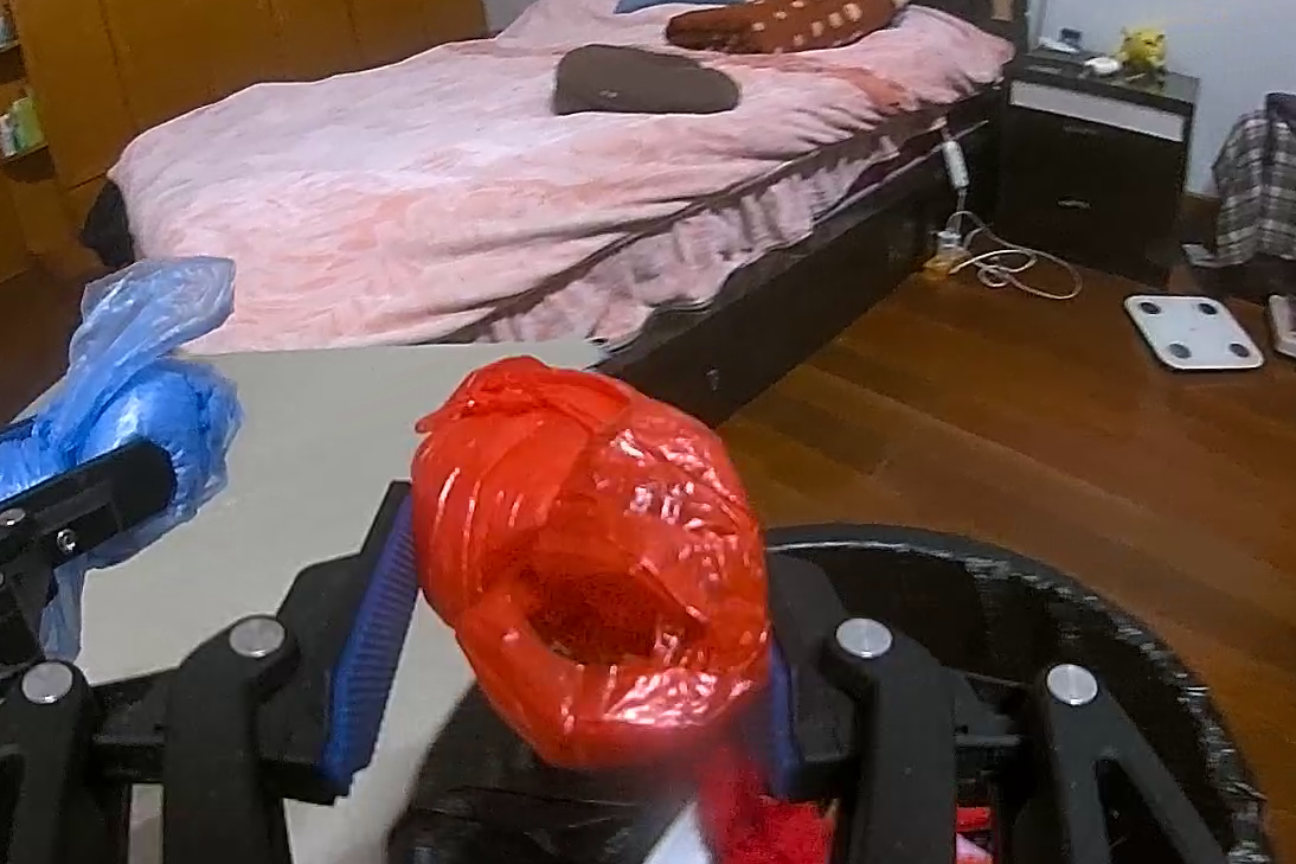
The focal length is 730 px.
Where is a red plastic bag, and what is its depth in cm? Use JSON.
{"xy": [589, 539], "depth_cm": 9.1}
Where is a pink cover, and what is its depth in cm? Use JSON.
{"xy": [397, 202], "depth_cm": 88.9}
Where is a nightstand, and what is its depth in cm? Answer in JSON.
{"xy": [1095, 154], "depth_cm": 131.3}
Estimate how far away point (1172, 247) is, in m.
1.234
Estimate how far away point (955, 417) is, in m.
1.114
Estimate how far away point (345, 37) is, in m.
3.202
